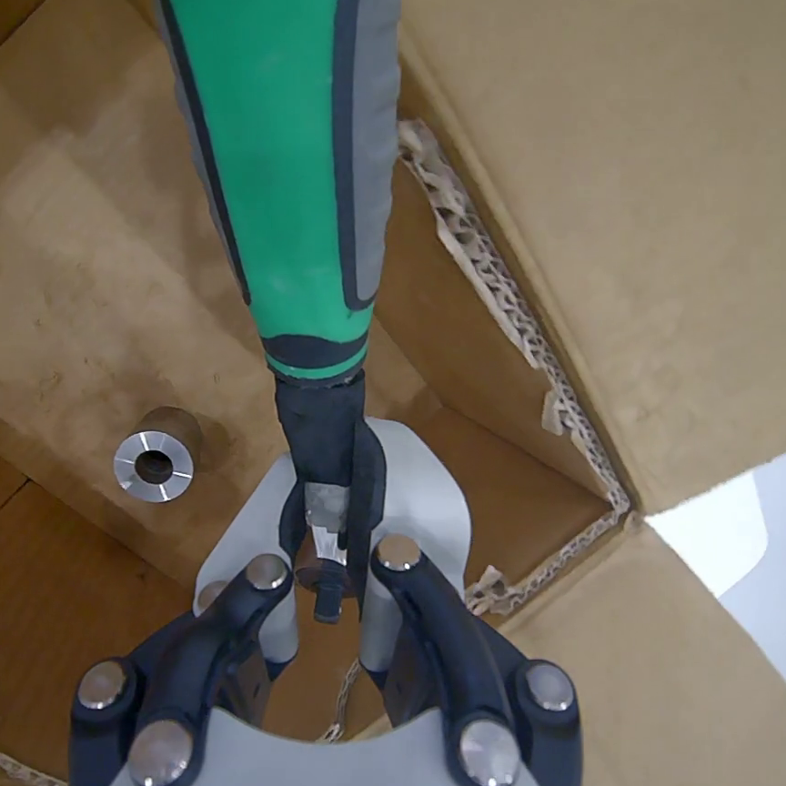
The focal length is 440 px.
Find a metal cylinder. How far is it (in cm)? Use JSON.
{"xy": [154, 462], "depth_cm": 24.3}
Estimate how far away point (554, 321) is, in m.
0.12
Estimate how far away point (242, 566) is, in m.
0.09
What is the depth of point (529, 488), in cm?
20.3
